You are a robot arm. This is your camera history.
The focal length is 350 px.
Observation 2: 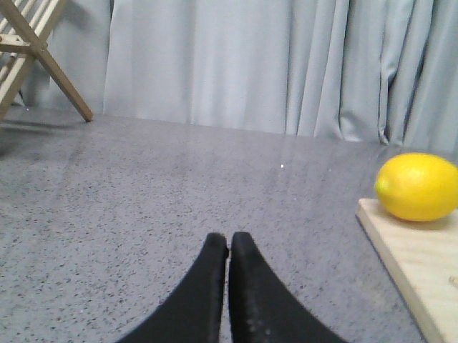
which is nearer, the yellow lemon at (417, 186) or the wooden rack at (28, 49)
yellow lemon

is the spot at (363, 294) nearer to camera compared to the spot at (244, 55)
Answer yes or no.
Yes.

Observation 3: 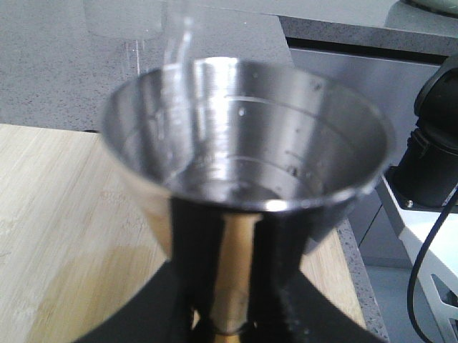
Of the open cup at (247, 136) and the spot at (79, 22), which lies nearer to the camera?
open cup at (247, 136)

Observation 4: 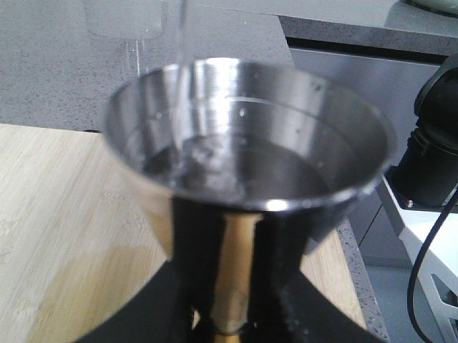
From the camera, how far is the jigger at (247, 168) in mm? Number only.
118

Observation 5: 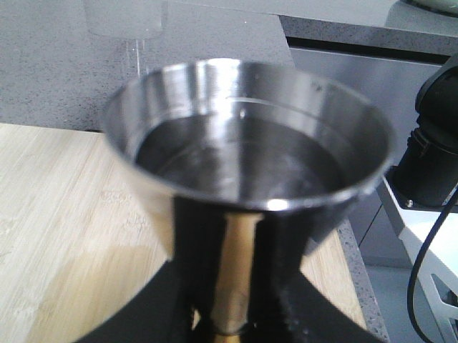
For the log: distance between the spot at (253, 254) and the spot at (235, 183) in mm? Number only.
57

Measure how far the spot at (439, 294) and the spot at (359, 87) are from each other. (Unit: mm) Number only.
503

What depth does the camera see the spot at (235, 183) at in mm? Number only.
119

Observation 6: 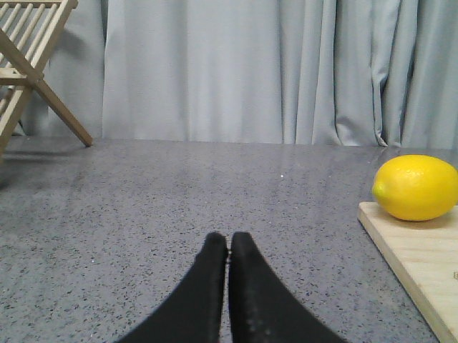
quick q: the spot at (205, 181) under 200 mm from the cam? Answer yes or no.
No.

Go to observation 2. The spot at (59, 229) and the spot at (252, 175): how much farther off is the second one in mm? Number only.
165

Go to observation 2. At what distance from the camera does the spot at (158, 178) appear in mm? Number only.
436

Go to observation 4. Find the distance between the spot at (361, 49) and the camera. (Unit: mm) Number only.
723

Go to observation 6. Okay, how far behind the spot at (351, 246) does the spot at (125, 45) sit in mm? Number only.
329

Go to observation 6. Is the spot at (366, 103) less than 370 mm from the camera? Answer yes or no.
No.

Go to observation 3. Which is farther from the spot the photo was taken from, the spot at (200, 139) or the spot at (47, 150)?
spot at (47, 150)

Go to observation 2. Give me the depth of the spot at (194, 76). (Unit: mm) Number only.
705

